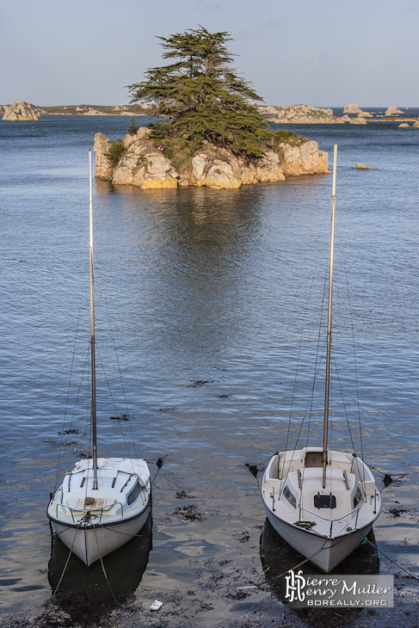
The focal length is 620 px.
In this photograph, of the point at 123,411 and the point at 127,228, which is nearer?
the point at 123,411

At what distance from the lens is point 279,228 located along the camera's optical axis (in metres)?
74.4

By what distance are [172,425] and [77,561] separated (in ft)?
34.3

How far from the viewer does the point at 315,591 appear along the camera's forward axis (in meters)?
18.8

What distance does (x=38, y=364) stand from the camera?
36.5 metres

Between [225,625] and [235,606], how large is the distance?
32.1 inches

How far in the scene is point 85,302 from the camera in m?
48.7

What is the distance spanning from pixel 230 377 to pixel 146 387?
4744 mm

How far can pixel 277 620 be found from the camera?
17781 millimetres

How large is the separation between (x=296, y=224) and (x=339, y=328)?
3640 centimetres

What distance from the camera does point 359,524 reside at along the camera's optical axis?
19469 millimetres

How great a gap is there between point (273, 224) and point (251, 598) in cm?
6127

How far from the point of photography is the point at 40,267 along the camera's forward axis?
59.1 meters

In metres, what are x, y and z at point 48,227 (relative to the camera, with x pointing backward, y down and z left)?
(-77.38, -10.73, 19.97)

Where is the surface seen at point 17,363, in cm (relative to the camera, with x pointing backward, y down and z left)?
(-3659, 290, 1127)

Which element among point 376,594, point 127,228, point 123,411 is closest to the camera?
point 376,594

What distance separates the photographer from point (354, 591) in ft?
62.3

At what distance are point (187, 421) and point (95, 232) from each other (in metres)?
46.3

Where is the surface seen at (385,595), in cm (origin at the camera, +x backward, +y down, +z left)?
(-1892, 855, -535)

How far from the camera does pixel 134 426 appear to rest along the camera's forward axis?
29812mm

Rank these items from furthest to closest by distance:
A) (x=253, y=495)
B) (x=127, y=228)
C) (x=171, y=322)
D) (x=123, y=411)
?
(x=127, y=228)
(x=171, y=322)
(x=123, y=411)
(x=253, y=495)

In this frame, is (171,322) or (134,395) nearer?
(134,395)

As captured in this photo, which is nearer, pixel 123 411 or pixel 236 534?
pixel 236 534
